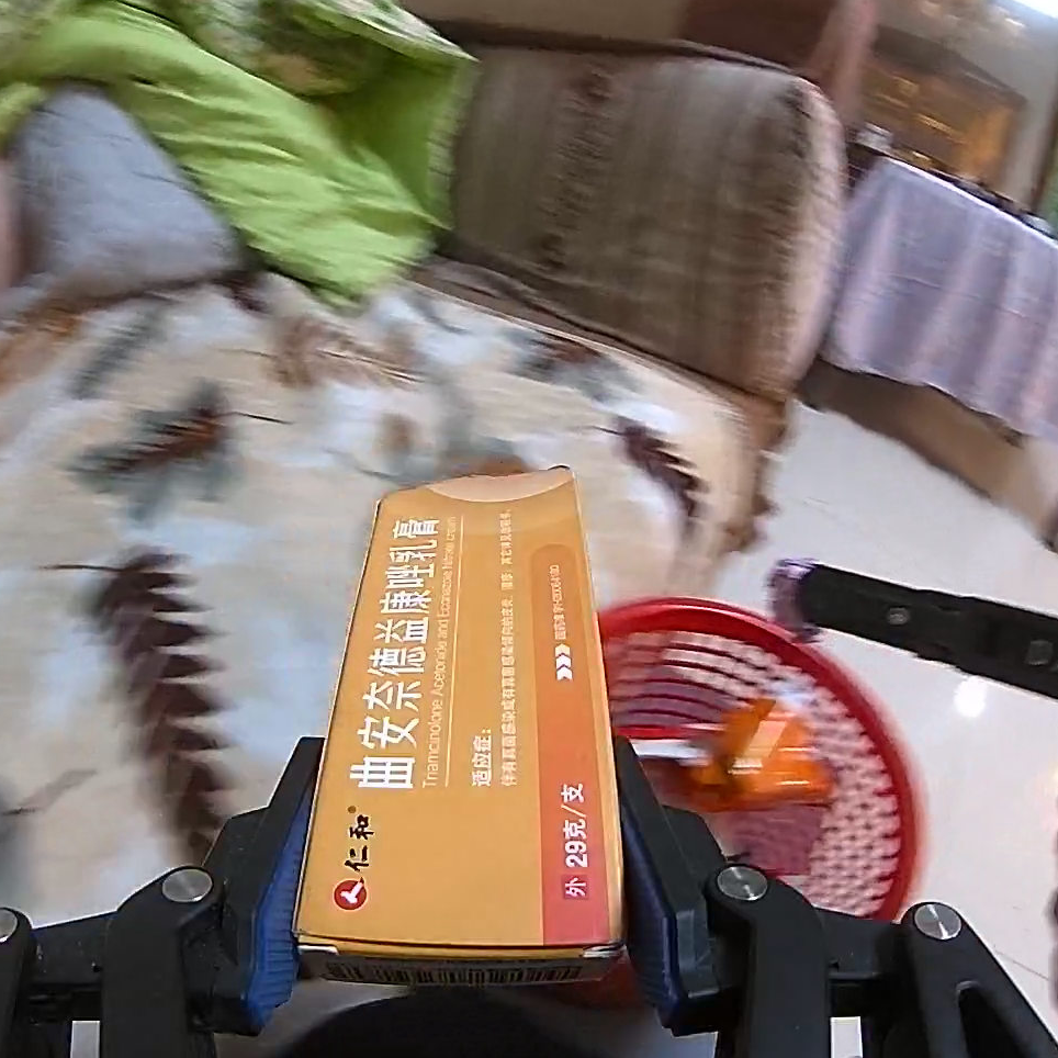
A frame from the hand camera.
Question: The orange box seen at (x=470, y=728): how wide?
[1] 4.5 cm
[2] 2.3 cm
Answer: 1

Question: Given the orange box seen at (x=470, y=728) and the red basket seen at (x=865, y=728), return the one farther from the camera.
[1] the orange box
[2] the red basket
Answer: 2

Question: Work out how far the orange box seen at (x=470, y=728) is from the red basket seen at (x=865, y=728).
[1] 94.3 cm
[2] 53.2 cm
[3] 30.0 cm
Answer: 3

